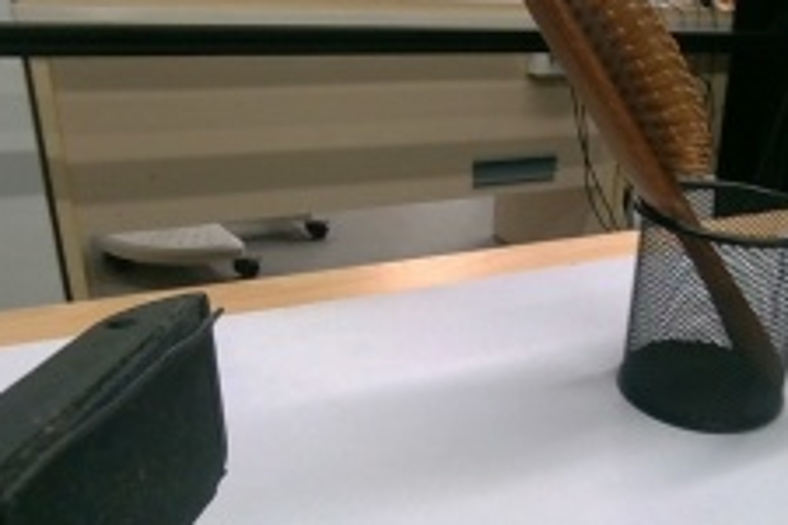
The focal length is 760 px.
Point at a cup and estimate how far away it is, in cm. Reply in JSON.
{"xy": [719, 264], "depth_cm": 32.1}
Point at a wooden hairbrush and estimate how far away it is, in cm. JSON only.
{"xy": [607, 36], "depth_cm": 29.9}
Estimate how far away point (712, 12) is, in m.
1.756
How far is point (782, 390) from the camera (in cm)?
36.7
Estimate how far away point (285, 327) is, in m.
0.428
